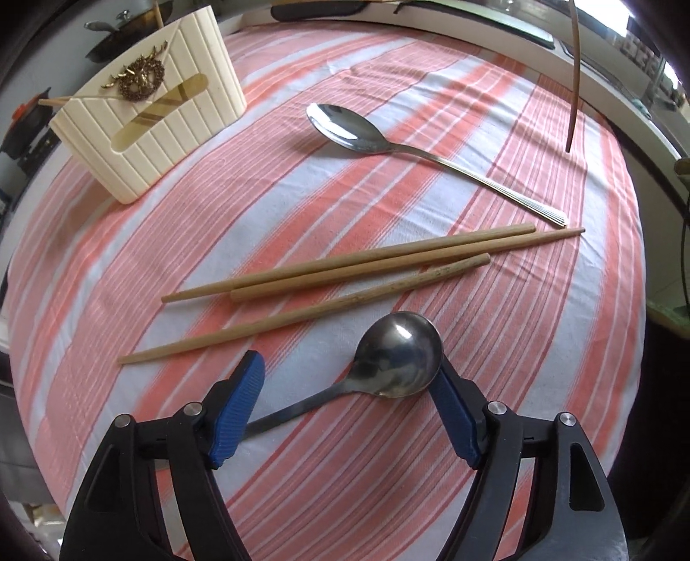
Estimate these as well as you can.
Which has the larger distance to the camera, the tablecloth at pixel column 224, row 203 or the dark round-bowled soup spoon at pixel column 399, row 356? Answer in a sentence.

Ranking the tablecloth at pixel column 224, row 203 and the dark round-bowled soup spoon at pixel column 399, row 356 by depth, the farther comes out as the tablecloth.

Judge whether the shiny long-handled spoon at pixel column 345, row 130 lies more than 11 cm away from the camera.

yep

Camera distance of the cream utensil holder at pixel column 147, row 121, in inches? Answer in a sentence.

The cream utensil holder at pixel column 147, row 121 has a depth from the camera of 5.5 in.

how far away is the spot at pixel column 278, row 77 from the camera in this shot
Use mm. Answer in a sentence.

The distance between the lens and the spot at pixel column 278, row 77 is 233 mm.

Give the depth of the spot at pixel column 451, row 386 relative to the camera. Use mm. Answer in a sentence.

Seen from the camera, the spot at pixel column 451, row 386 lies at a depth of 86 mm.

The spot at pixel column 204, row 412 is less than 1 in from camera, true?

nope

